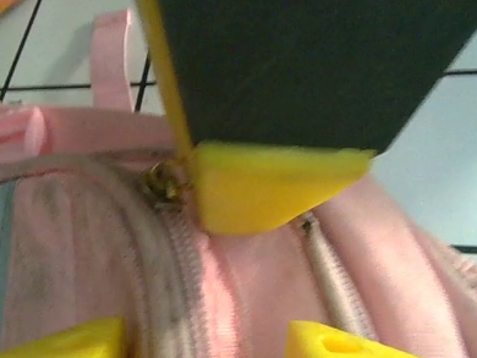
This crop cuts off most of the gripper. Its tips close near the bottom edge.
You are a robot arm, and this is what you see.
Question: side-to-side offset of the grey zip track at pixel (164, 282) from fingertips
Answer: left by 0.8 cm

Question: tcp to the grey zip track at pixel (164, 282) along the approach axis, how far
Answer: 0.9 cm

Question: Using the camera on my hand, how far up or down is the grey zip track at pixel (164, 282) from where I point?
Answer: up by 0.8 cm

